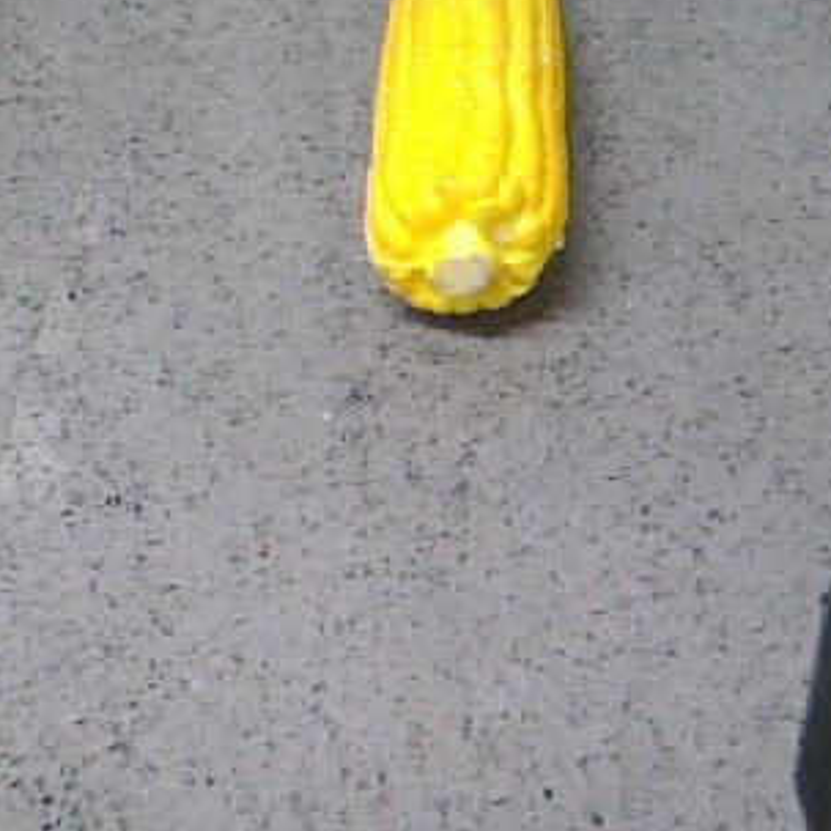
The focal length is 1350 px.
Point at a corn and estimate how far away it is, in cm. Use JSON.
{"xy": [467, 182], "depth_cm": 30.9}
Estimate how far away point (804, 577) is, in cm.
29.4
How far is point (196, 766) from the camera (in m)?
0.272
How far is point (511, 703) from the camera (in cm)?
27.8
